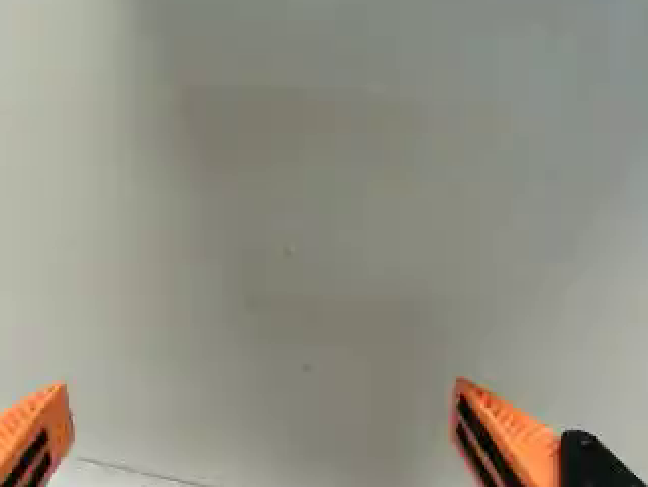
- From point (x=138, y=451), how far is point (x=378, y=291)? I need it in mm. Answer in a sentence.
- Point (x=138, y=451) and point (x=378, y=291) are 229 millimeters apart.
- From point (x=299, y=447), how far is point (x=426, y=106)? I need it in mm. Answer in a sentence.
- Point (x=299, y=447) and point (x=426, y=106) are 232 millimeters apart.
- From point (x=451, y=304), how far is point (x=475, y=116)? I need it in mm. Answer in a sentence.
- Point (x=451, y=304) and point (x=475, y=116) are 99 millimeters apart.
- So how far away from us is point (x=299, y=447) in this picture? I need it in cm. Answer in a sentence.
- Looking through the camera, point (x=299, y=447) is about 32.7 centimeters away.
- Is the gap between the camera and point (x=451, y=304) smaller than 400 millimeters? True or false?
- True
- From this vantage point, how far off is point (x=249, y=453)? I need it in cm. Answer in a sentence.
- From the lens, point (x=249, y=453) is about 33.5 centimeters away.
